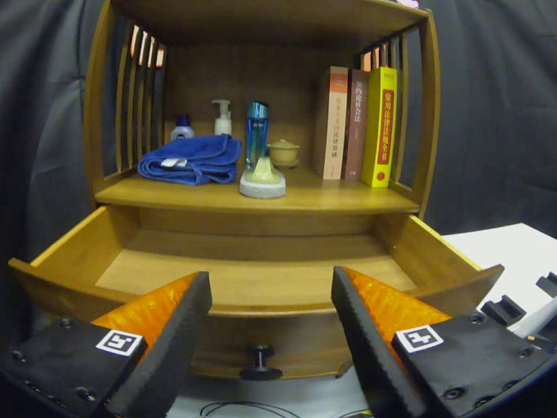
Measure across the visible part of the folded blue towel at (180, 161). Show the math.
True size ≈ 19.6 cm
Edges: (138, 165), (238, 157)
Size in pixels = √((238 − 138)² + (165 − 157)²) = 100 px
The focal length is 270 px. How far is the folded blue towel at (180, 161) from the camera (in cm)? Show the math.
Distance = focal length × true size ÷ size in pixels = 270 × 19.6 ÷ 100 = 52.9 cm
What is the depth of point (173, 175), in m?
0.48
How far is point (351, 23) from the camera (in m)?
0.45
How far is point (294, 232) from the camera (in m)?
0.53
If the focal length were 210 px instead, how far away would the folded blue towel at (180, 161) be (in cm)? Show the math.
Distance = focal length × true size ÷ size in pixels = 210 × 19.6 ÷ 100 = 41.2 cm
